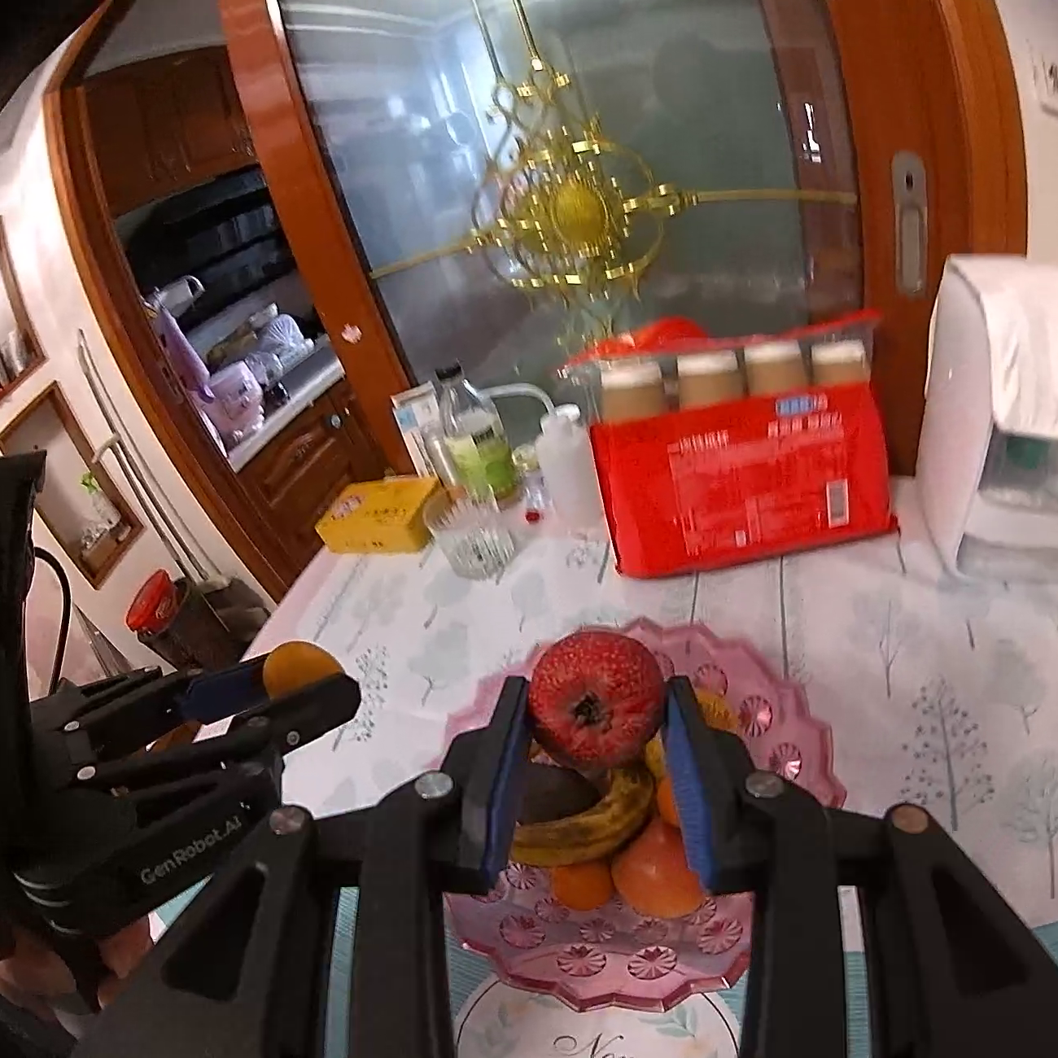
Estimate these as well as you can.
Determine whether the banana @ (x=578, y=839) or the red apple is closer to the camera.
Should be the red apple.
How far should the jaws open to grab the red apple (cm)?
Best guess: 3.0 cm.
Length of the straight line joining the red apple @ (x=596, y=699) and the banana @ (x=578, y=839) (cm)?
Looks like 20.1 cm.
